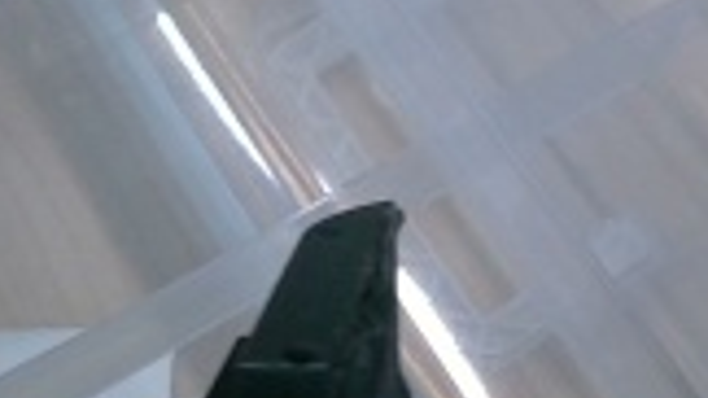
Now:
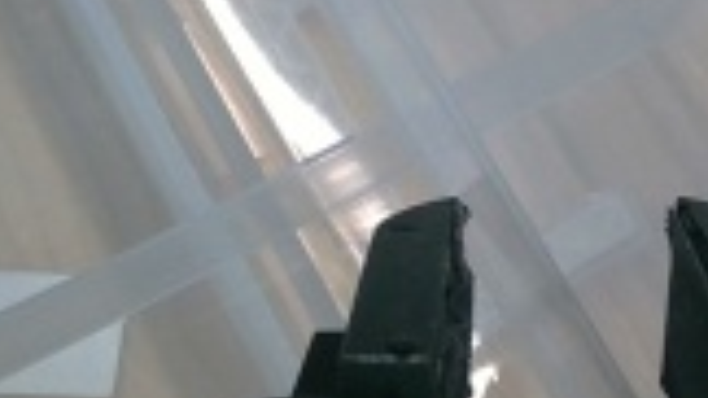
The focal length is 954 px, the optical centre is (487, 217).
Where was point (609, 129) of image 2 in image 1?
[617, 159]
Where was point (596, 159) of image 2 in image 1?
[607, 188]
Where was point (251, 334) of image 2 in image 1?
hidden
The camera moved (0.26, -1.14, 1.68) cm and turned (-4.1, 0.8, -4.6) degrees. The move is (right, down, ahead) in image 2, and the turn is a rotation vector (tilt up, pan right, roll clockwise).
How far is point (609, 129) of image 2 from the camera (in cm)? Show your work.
Match in image 1: (617, 159)
Lens distortion: small
Without the rotation = (617, 159) rotated by (4.1, -0.8, 4.6) degrees = (611, 100)
Parallax in y = 100 - 129 = -29 px
Pixels from centre = 100 - 217 = -117 px
Depth = (focal length * move down - pixels from centre * move ahead) / parallax = (954 * (-1.14) - (-117) * 1.68) / (-29) = (-1087.56 - (-196.56)) / (-29) = -891 / (-29) = 30.7 cm
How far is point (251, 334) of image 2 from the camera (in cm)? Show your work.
Match in image 1: hidden, so can't triangulate
Depth ~ 26.9 cm
